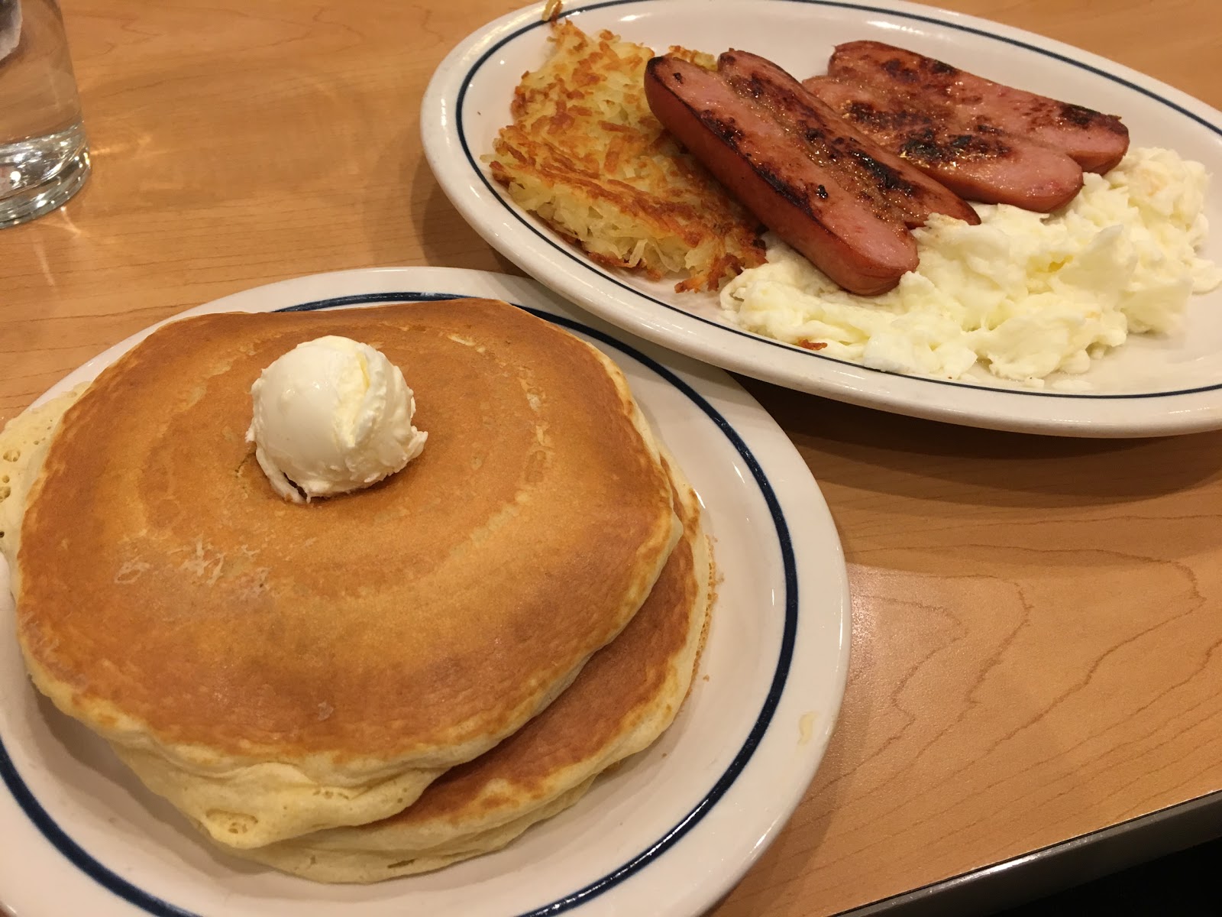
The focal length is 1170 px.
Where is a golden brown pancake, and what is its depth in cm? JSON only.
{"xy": [335, 584], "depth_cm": 24.5}
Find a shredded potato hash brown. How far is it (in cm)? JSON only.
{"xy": [619, 168], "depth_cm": 36.8}
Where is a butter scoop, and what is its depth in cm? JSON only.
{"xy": [331, 419], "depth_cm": 24.4}
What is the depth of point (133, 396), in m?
0.269
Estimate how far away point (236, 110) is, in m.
0.421
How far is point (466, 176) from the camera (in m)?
0.346
